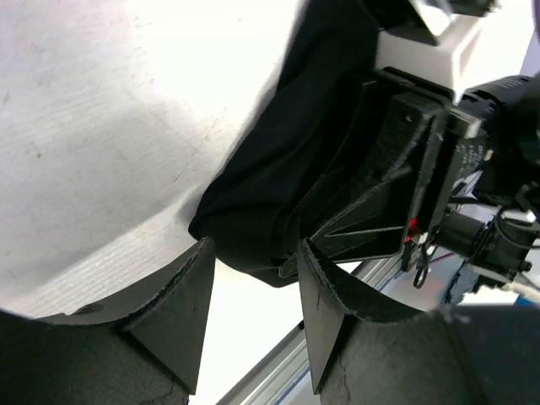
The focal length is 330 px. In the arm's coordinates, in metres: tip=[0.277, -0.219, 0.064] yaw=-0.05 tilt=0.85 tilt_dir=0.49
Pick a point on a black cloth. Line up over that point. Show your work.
Black cloth: at (246, 208)
Going straight down, the gripper lands at: (195, 205)
Error right in the picture ≈ 0.023 m
Error up in the picture ≈ -0.005 m
Picture right, in the arm's axes = (cos(yaw), sin(yaw)) = (cos(-0.05), sin(-0.05)) = (0.999, -0.050)
Picture up, in the arm's axes = (-sin(yaw), cos(yaw)) = (0.050, 0.999)
Move = error right · picture right + error up · picture up = 0.023 · (0.999, -0.050) + (-0.005) · (0.050, 0.999) = (0.023, -0.006) m
New position = tip + move = (0.277, -0.219) + (0.023, -0.006) = (0.300, -0.225) m
Length of the move = √(0.023² + (-0.006)²) = 0.024 m
Lined up already (within 0.02 m)? 0.024 ≥ 0.02, so no
